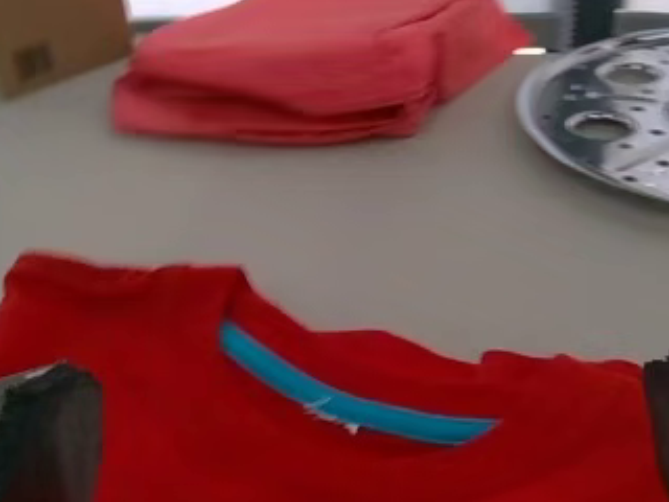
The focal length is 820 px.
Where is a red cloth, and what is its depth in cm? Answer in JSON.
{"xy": [348, 57], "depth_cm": 40.8}
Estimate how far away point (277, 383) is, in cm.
25.4
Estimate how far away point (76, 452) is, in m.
0.088
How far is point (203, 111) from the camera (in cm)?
43.8
